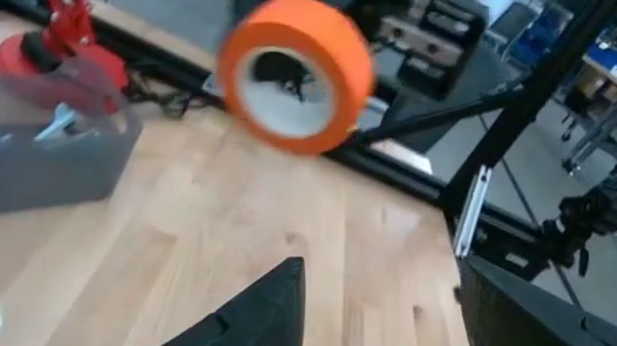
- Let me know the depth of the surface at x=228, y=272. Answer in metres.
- About 0.445 m.
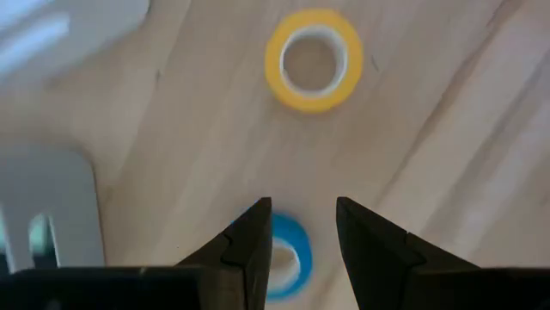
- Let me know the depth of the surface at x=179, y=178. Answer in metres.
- About 0.219 m.
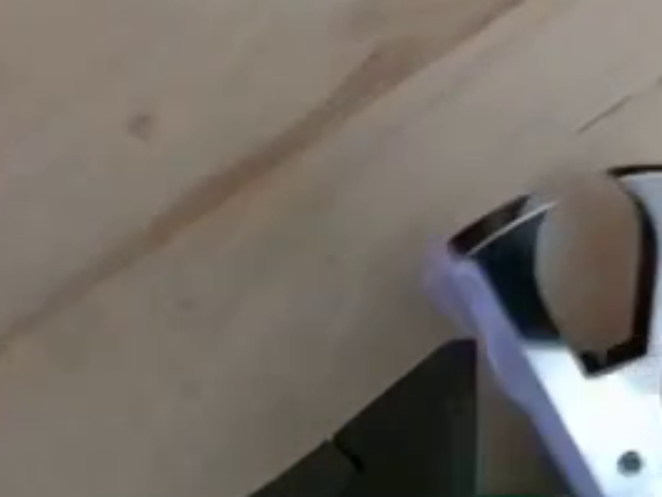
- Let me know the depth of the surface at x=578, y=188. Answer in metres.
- About 0.125 m.
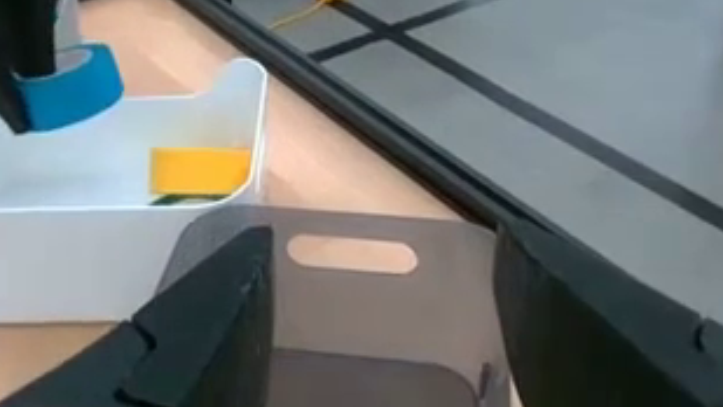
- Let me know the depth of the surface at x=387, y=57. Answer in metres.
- About 2.332 m.
